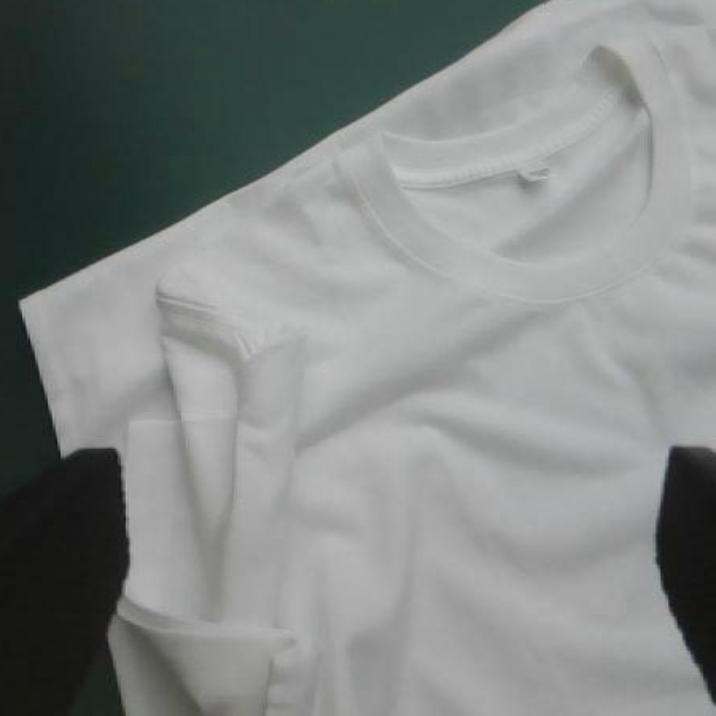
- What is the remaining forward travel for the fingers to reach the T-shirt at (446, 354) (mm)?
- 237 mm.
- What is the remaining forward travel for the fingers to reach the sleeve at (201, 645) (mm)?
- 137 mm.
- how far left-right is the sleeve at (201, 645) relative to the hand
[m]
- 0.07 m to the left.
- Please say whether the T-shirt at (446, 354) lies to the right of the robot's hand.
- Yes.
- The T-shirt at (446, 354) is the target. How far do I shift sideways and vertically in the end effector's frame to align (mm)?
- 27 mm to the right and 86 mm down.
